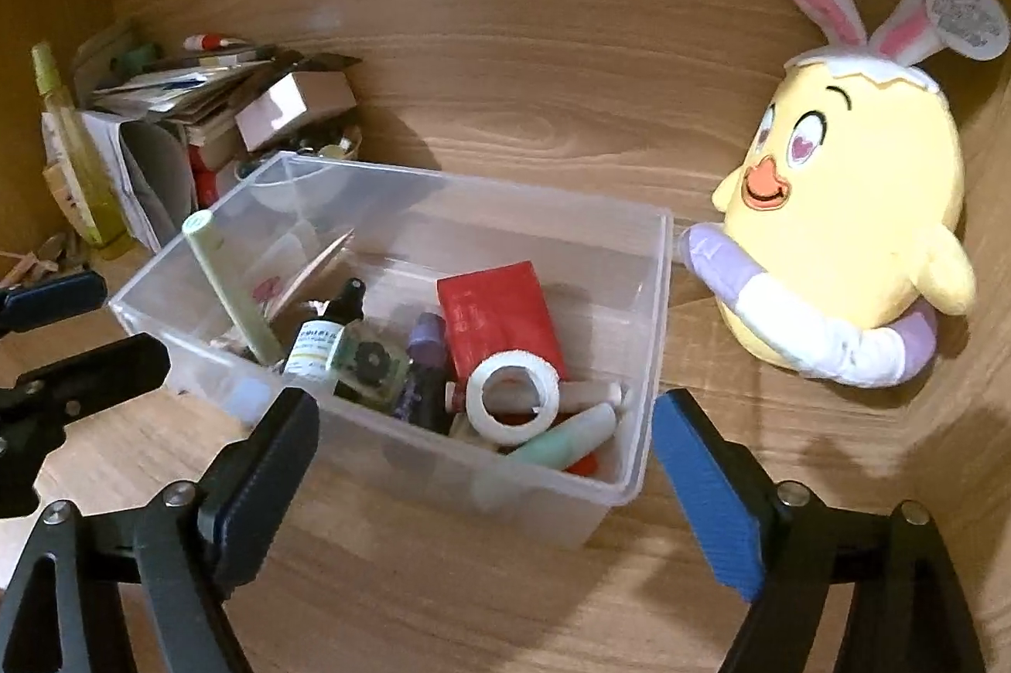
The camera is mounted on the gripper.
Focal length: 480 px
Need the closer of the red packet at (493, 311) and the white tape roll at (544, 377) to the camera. white tape roll
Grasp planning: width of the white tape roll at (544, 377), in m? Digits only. 0.039
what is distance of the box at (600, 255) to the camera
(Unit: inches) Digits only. 10.5
